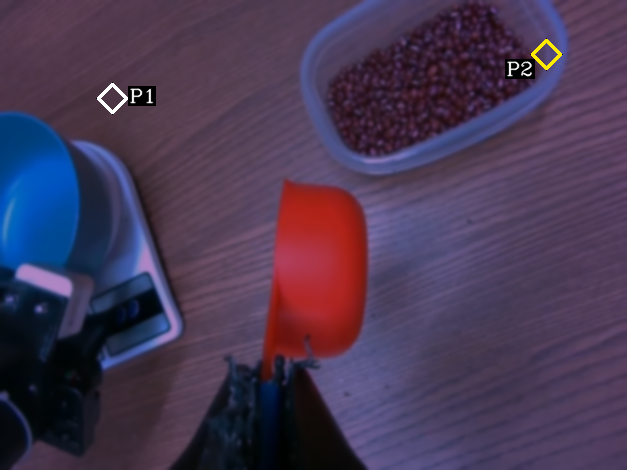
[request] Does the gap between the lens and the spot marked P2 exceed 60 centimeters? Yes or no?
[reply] no
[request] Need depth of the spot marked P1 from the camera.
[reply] 41.9 centimeters
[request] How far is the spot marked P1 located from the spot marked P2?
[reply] 38.1 centimeters
